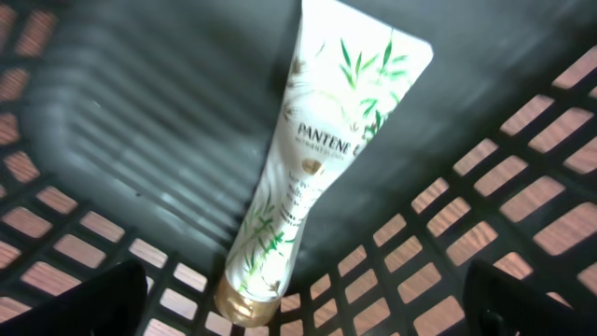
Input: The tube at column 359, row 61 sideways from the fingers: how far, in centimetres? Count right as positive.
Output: 3.2
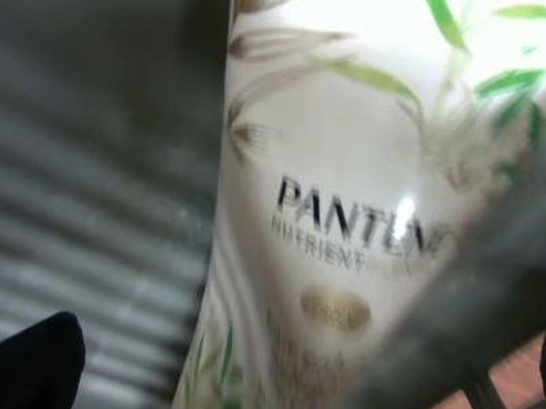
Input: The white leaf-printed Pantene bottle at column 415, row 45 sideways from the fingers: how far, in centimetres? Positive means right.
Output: 1.8
